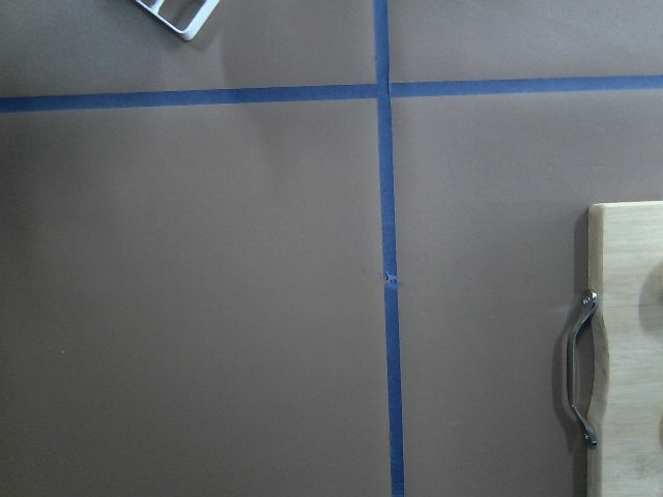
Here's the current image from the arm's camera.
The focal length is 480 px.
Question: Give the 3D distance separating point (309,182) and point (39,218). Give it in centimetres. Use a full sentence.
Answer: A straight line from point (309,182) to point (39,218) would be 18.6 centimetres long.

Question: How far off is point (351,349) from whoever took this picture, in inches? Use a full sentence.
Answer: Measured from the camera, point (351,349) is 13.7 inches away.

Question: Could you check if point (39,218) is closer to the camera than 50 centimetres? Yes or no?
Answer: yes

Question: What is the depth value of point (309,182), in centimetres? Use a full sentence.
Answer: Seen from the camera, point (309,182) lies at a depth of 33.7 centimetres.

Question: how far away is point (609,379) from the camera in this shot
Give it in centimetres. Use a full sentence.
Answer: In camera coordinates, point (609,379) has a depth of 34.3 centimetres.

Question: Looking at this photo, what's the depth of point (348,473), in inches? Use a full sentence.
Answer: The camera is separated from point (348,473) by 14.0 inches.

